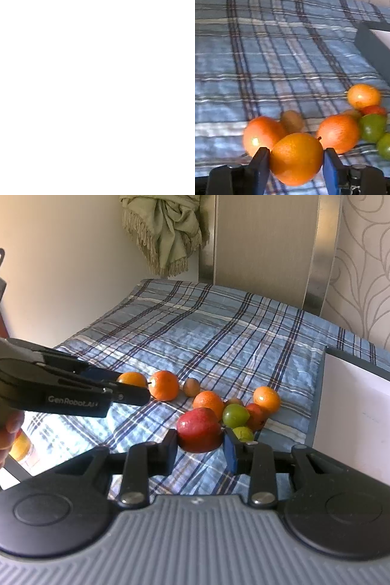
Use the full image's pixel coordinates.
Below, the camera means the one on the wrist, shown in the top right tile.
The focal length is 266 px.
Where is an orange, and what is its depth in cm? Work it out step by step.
Pixel: (297, 159)
Edges: (297, 132), (297, 186)
Apparent size = 186 - 132 = 54 px
Physical size ~ 3.1 cm
Distance from the camera = focal length * physical size / apparent size = 266 * 3.1 / 54 = 15.3 cm
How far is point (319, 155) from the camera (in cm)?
14.6
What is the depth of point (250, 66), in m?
0.33
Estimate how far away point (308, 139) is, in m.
0.15
